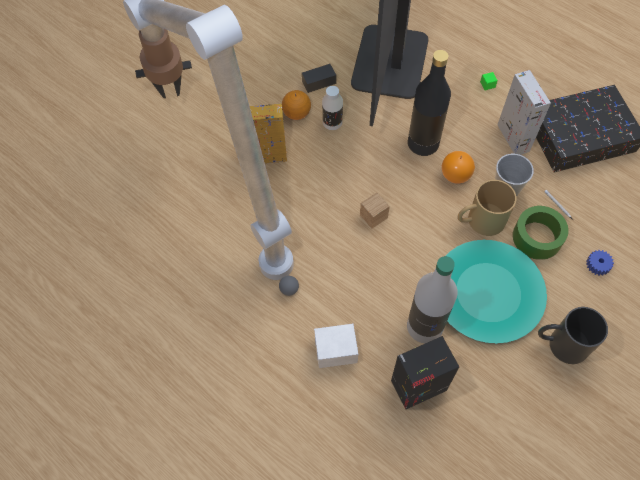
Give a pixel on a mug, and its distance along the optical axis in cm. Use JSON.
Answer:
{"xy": [493, 201], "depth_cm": 159.6}

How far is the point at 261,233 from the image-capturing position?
1368 millimetres

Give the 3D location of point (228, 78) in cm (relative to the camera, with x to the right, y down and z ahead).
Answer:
(-13.7, -24.2, 106.5)

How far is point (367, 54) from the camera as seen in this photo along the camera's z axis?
180.7cm

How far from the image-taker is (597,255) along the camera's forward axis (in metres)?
1.526

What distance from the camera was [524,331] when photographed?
1454 millimetres

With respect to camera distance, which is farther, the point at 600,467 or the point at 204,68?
the point at 204,68

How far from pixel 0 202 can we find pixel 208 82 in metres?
0.571

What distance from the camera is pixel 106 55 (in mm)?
1831

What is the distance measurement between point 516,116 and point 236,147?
0.725m

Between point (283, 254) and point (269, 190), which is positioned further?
point (283, 254)

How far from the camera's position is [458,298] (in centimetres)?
150.3

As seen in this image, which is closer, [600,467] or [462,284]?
[600,467]

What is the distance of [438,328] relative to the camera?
1.391 metres

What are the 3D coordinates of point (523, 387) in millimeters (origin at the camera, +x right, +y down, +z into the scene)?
(406, 294, 1417)

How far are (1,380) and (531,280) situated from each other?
1116mm

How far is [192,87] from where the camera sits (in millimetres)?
1779

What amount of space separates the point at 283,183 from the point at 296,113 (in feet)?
0.576
